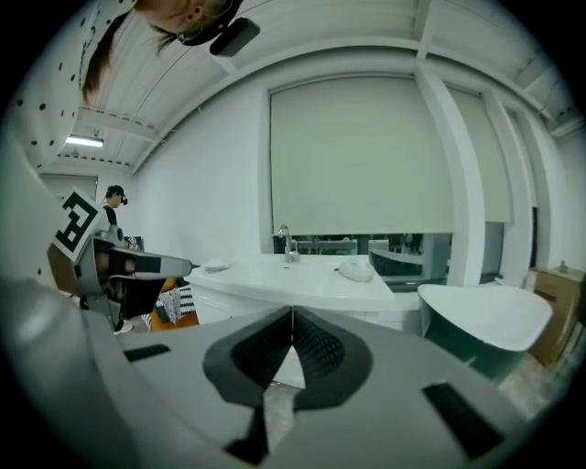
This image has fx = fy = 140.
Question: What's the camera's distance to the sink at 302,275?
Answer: roughly 0.753 m

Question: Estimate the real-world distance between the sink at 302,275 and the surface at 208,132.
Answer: roughly 1.783 m

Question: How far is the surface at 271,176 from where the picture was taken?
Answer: roughly 1.187 m

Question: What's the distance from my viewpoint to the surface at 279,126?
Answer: roughly 1.121 m

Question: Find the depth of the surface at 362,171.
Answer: roughly 0.958 m

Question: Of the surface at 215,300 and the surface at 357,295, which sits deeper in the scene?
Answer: the surface at 215,300

